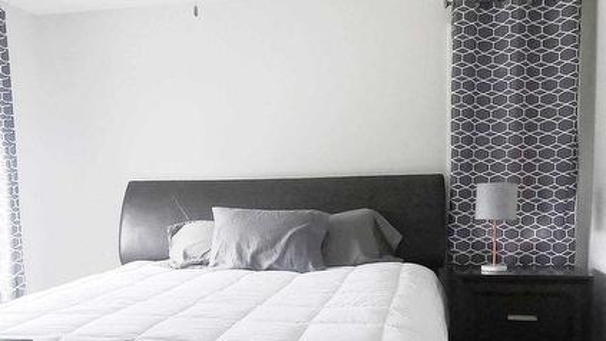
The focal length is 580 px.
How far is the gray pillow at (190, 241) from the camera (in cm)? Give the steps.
Opposite edges: (190, 220), (189, 266)
Real span ≈ 27.8 cm
Span in pixels = √((190 − 189)² + (266 − 220)²) = 46 px
Depth = focal length × real span ÷ span in pixels = 580 × 27.8 ÷ 46 = 350.5 cm
